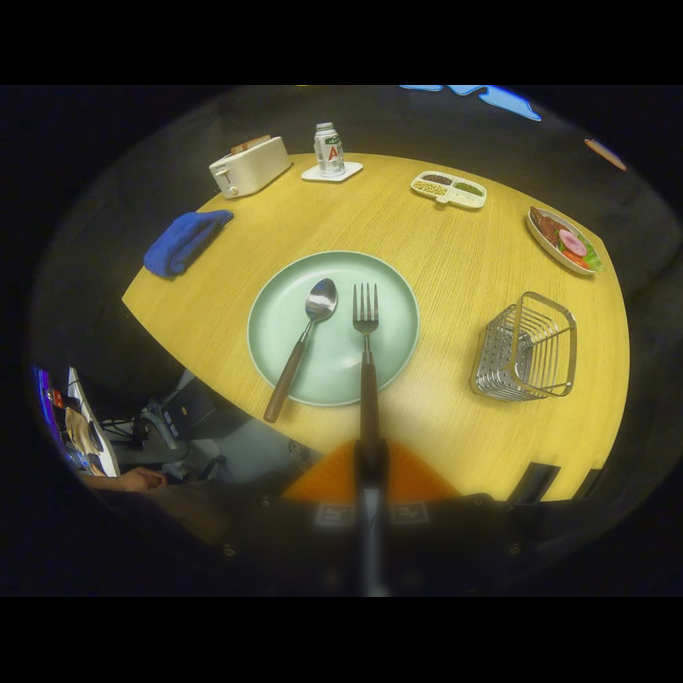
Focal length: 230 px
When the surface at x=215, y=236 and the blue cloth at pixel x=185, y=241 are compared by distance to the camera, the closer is the blue cloth at pixel x=185, y=241.
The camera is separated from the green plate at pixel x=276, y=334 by 30cm.
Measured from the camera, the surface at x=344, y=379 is 26cm away.
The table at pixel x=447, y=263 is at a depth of 30cm.
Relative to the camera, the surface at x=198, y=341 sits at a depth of 33cm.
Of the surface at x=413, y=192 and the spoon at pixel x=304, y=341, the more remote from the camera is the surface at x=413, y=192.
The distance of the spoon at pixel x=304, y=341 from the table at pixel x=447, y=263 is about 24cm.
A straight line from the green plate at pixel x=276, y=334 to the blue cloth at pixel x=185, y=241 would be 32cm long.
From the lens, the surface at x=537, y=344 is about 23cm away.
